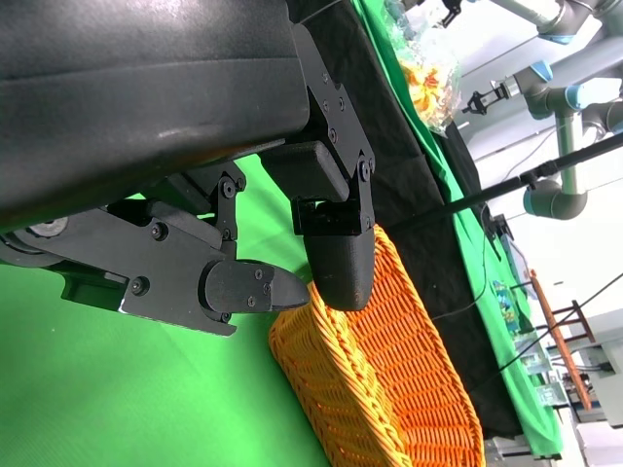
The 3D distance between pixel (159, 259) and pixel (133, 374) comes to 17 centimetres.
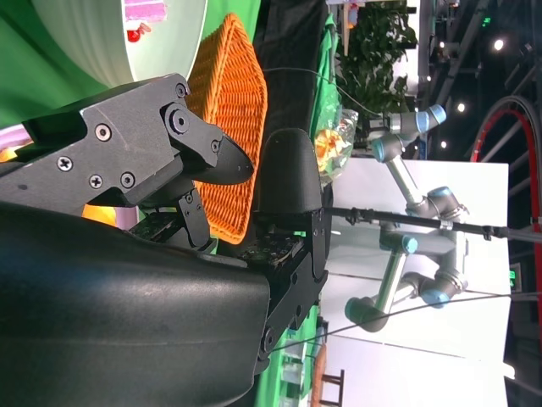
The 3D distance between pixel (394, 153) and pixel (485, 187) comes to 62 centimetres.
